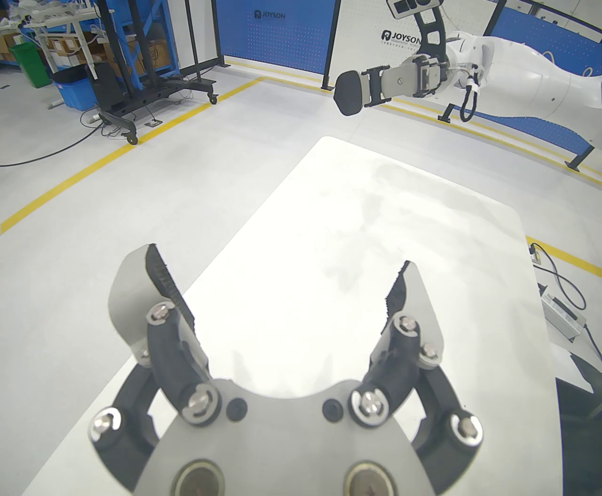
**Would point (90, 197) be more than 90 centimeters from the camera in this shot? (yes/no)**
Yes

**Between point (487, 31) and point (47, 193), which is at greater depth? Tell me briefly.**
It would be point (487, 31).

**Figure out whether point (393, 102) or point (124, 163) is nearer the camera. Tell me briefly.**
Should be point (124, 163).

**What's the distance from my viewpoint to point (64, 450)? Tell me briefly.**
Point (64, 450) sits about 21 centimeters away.

